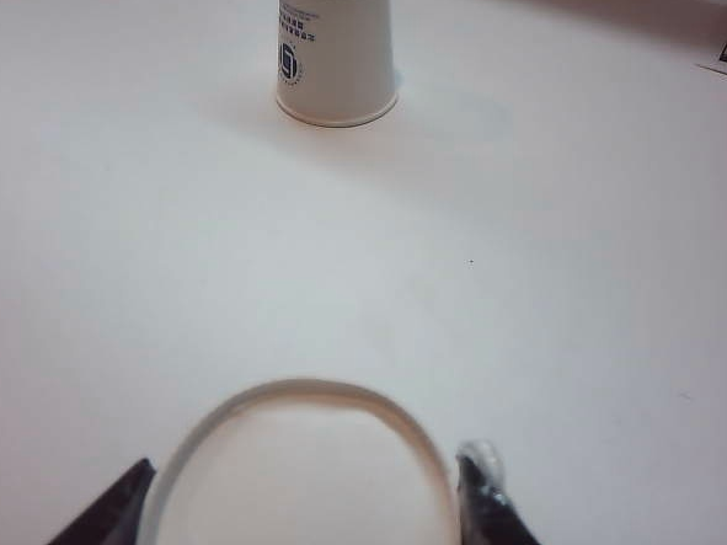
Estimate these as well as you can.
**Fingertips: closer than 40cm to the cup?**
Yep

